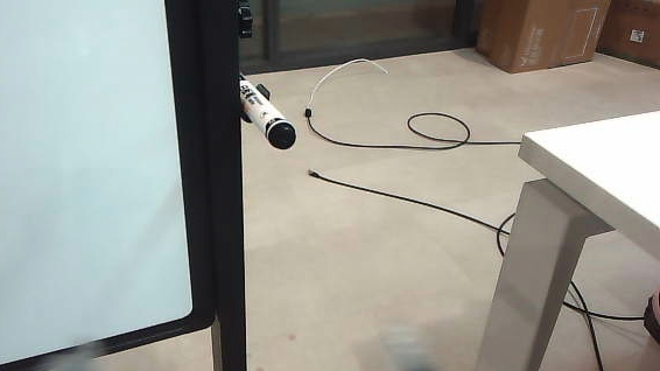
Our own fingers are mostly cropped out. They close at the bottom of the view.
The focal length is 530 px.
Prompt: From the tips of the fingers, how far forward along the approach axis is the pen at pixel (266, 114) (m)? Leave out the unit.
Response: 0.192

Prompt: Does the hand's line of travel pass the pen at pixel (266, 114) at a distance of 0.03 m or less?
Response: no

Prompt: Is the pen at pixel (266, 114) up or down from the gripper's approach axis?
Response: down

